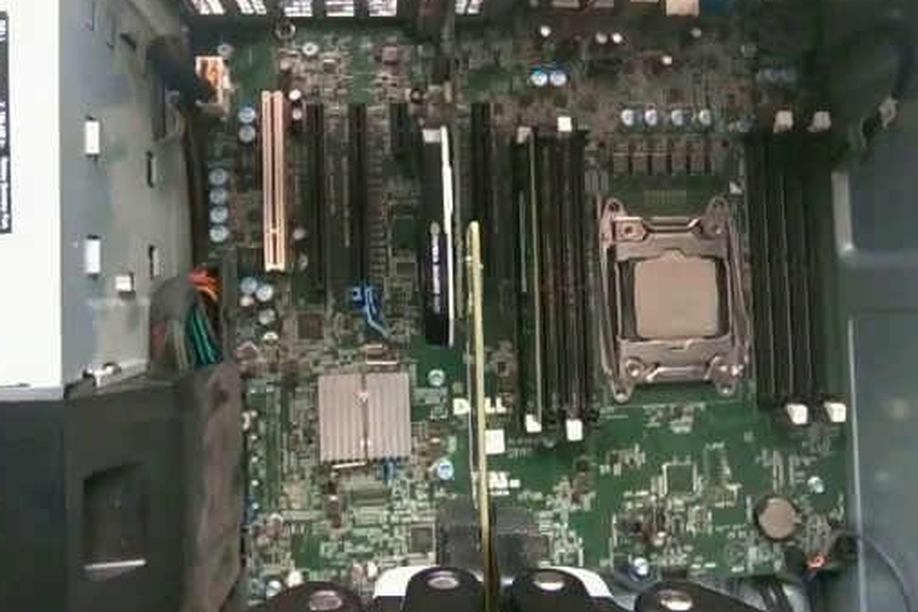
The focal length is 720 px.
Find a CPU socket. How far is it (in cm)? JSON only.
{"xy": [676, 321], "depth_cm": 36.0}
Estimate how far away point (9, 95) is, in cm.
20.4
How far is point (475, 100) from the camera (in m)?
0.365
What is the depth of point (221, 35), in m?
0.354
